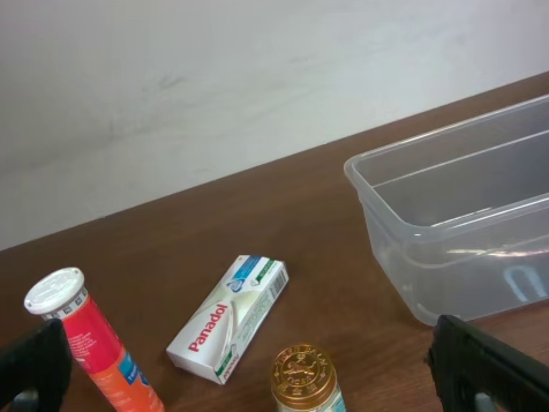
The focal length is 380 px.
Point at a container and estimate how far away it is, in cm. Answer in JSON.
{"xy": [489, 194], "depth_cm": 35.6}
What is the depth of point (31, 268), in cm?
54.6
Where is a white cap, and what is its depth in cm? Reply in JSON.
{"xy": [51, 294], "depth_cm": 19.9}
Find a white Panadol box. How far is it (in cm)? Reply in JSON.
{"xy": [208, 347], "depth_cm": 28.7}
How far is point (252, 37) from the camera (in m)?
0.54
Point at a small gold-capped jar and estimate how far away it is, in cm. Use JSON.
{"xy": [305, 387], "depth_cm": 20.7}
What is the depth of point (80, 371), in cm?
34.2
